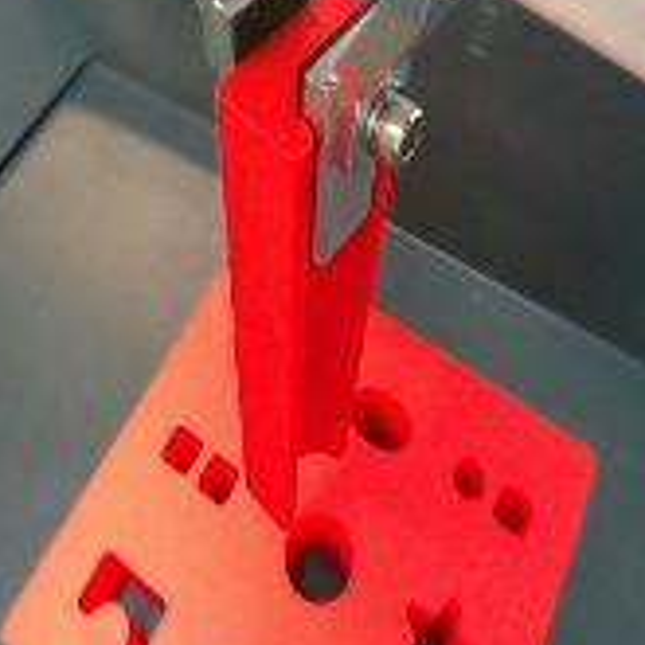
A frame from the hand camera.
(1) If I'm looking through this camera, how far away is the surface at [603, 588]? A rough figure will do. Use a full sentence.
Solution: The range from the camera to the surface at [603, 588] is 365 mm.
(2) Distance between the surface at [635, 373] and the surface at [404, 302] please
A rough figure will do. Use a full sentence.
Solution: Taking depth into account, the surface at [635, 373] and the surface at [404, 302] are 154 mm apart.
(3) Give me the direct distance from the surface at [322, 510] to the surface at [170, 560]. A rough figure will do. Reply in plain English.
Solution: Straight-line distance, the surface at [322, 510] to the surface at [170, 560]: 81 mm.
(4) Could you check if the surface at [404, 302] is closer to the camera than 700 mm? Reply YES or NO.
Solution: YES
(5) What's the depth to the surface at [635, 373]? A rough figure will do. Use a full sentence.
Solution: The range from the camera to the surface at [635, 373] is 424 mm.
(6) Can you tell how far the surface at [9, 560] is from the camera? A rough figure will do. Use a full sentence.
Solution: The distance from the camera to the surface at [9, 560] comes out to 349 mm.
